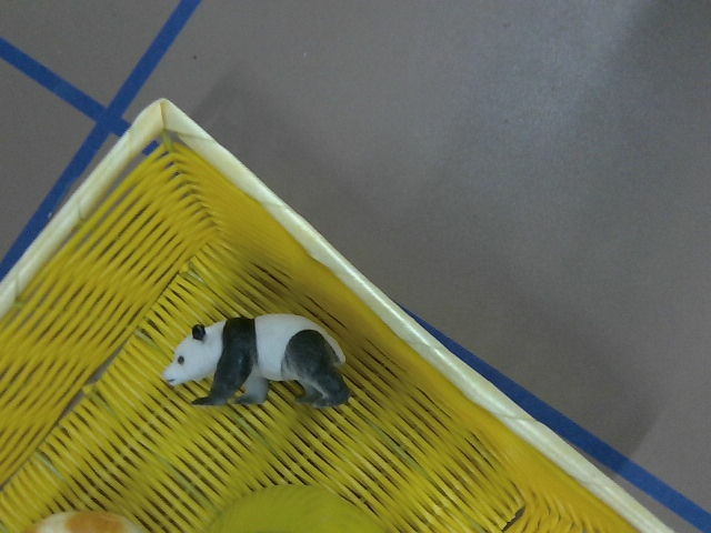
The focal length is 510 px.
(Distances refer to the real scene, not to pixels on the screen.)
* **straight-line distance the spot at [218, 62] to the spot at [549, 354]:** 9.5 in
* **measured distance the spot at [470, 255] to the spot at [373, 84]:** 4.2 in
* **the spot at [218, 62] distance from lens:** 11.3 in
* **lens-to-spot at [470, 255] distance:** 10.9 in
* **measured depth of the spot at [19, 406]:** 10.0 in
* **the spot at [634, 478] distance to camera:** 10.5 in
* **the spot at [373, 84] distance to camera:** 11.1 in
